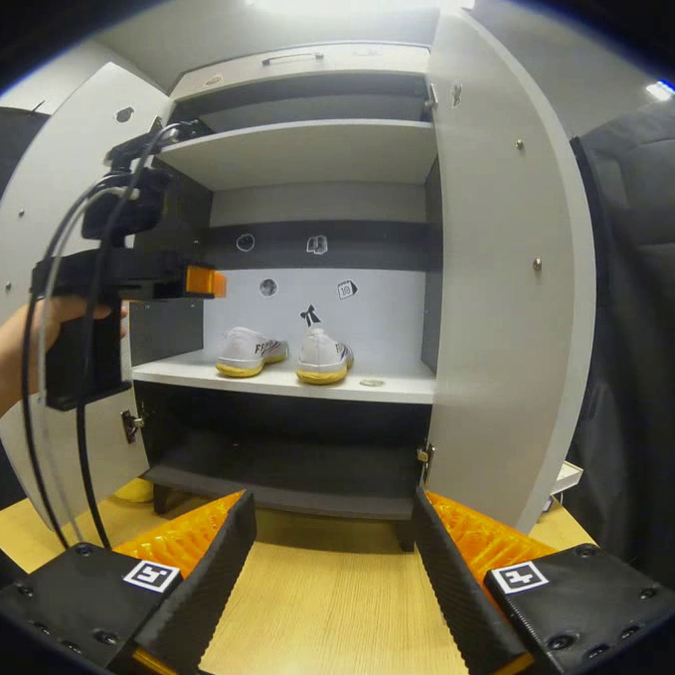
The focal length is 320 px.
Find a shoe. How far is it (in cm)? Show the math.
Location: (323, 355)
Opposite edges: (301, 349), (347, 372)
Size in pixels = sqrt((347 - 301)**2 + (372 - 349)**2) = 51 px
Actual size ~ 6.9 cm
Depth = focal length * actual size / size in pixels = 320 * 6.9 / 51 = 43.3 cm
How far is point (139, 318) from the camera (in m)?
0.443
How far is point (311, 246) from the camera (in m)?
0.622
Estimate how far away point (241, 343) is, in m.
0.411
